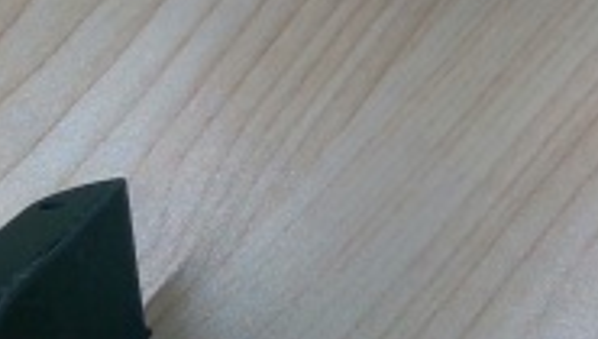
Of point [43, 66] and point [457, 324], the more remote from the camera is point [43, 66].
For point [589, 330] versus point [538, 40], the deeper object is point [538, 40].
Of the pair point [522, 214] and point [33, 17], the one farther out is point [33, 17].
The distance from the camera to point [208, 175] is 11.3cm.
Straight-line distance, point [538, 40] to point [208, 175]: 6.2cm.
